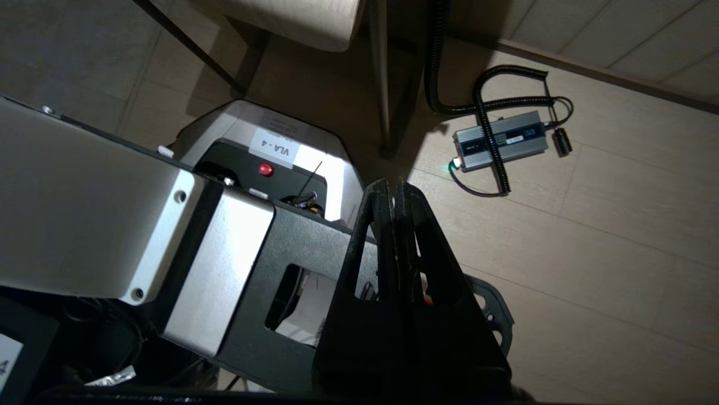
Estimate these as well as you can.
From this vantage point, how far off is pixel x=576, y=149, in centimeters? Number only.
96.3
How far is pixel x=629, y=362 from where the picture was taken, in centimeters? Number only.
94.4
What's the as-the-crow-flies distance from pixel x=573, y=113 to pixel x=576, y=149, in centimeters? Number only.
9.8
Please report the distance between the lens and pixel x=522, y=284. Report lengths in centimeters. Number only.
97.6
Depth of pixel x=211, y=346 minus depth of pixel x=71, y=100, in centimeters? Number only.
-84.4
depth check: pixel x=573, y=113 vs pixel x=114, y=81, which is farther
pixel x=114, y=81
